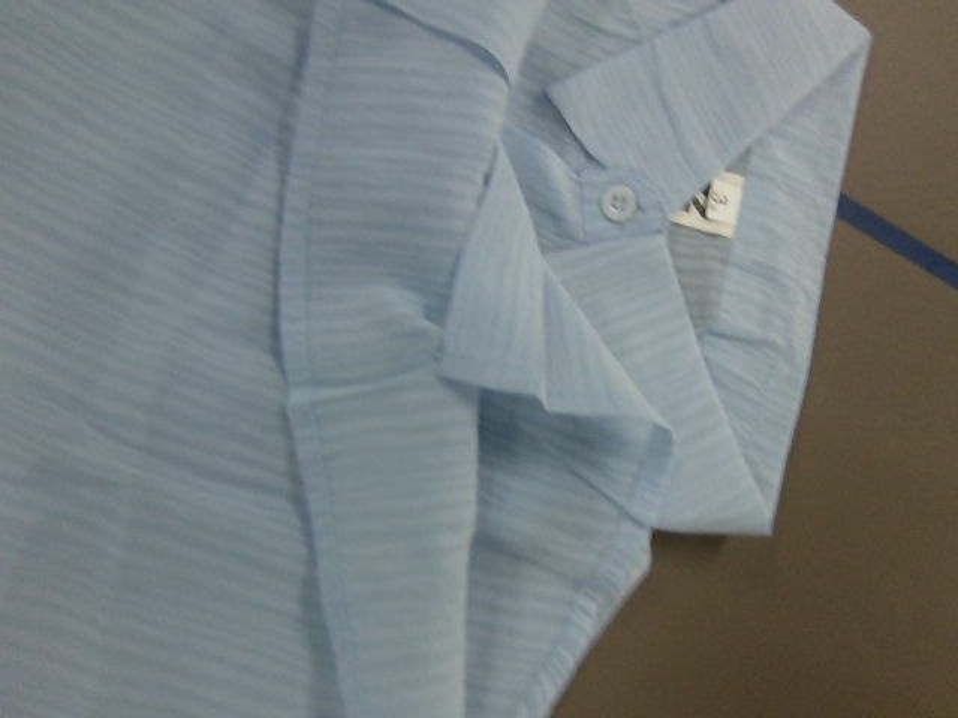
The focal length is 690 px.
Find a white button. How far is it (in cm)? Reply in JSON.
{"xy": [620, 198], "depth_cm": 24.1}
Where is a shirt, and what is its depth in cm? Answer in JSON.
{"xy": [374, 359], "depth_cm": 20.7}
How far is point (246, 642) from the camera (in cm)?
19.8
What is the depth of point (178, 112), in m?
0.209
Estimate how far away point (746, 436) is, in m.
0.243
